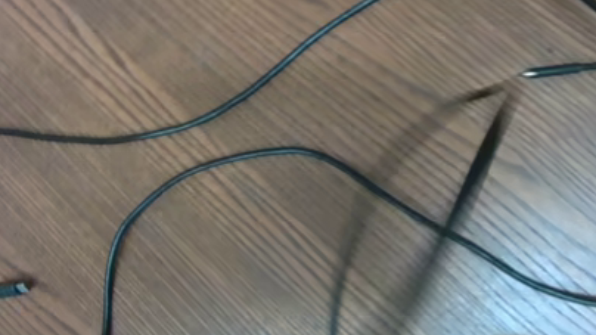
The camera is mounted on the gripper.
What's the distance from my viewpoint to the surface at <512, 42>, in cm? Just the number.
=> 30.5
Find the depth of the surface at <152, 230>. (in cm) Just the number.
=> 35.4
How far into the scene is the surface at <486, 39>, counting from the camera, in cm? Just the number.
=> 31.0
